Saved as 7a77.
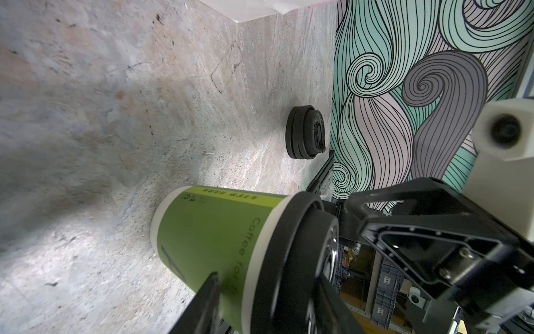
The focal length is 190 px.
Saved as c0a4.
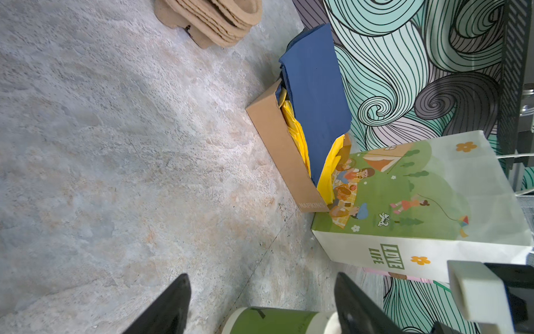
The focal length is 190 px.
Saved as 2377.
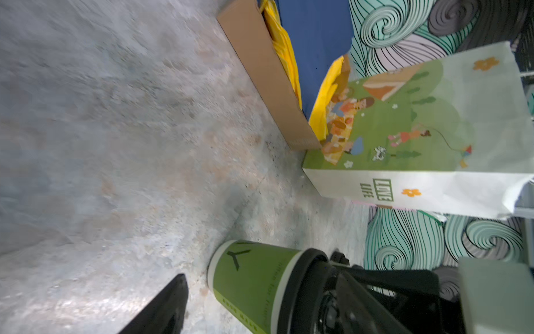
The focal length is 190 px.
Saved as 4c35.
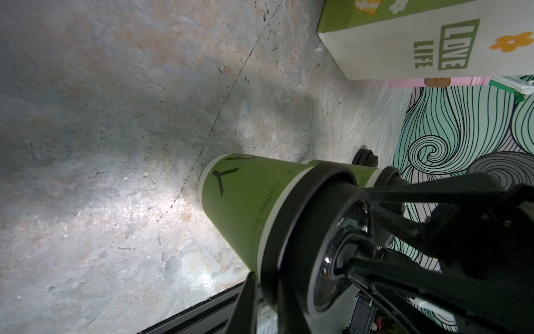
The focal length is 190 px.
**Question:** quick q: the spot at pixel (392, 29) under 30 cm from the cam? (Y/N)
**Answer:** Y.

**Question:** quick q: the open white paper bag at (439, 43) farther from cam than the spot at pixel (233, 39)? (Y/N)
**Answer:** Y.

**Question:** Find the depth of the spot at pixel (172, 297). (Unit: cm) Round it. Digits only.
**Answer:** 18

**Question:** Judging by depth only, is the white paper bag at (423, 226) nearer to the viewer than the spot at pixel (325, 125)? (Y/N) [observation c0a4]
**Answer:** Y.

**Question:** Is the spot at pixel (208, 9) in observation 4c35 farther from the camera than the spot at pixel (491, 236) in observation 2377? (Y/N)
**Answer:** N.

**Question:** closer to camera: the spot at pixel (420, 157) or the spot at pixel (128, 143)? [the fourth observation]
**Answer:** spot at pixel (128, 143)

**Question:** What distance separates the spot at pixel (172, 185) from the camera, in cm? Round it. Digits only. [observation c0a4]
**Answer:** 19

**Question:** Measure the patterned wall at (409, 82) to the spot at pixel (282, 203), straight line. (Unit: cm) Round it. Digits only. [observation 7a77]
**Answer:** 64

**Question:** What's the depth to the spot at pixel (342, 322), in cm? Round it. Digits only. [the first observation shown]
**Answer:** 6

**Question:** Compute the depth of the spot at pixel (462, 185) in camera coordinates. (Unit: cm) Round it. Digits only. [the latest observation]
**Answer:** 12

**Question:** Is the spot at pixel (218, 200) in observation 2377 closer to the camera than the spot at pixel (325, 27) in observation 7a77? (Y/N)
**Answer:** Y.

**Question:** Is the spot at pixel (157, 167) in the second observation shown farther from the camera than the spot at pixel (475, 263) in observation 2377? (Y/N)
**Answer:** Y.

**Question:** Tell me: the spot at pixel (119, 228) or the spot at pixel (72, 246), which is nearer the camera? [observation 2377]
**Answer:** spot at pixel (72, 246)

